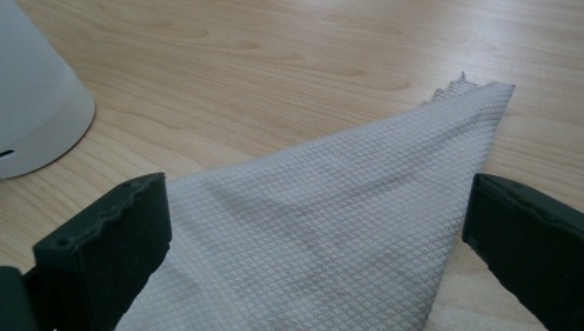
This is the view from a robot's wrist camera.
### What's farther from the viewpoint: the white cloth located at (331, 235) or the wooden table located at (276, 62)?
The wooden table

### How far apart, point to point, are the white cloth located at (331, 235) and the wooden table located at (276, 62) (inches)? No need to be exact.
Approx. 5in

### Out of point (159, 250) and point (262, 69), which one is the farther away?
Point (262, 69)

### Point (339, 29): less than 4.5in from camera? Answer yes or no.
No

### Give me the depth of point (506, 31). Measure in inches. No need to be exact.
Approx. 9in

### how far away is point (234, 308) from the camera in this shot
Measure in inches. No need to be exact.
Approx. 5in

### Work out how far point (553, 39) is from the camera's viewpoint. Measure in inches. No need to be exact.
Approx. 8in

